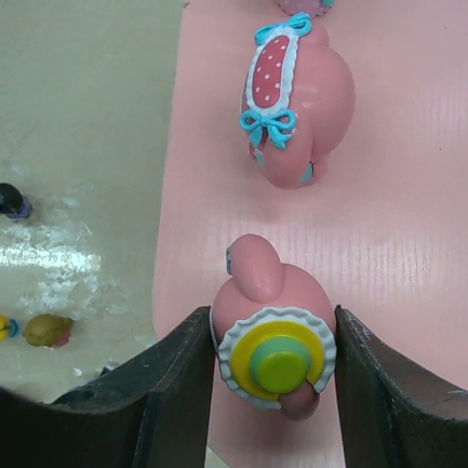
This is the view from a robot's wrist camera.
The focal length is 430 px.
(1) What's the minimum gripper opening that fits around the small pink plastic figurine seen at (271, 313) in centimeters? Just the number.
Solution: 3.8
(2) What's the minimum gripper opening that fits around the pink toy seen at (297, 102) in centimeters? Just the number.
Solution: 3.6
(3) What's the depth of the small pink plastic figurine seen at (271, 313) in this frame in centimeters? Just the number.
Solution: 11.8
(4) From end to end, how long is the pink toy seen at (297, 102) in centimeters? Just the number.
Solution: 5.4
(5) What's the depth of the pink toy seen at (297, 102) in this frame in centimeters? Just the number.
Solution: 12.9
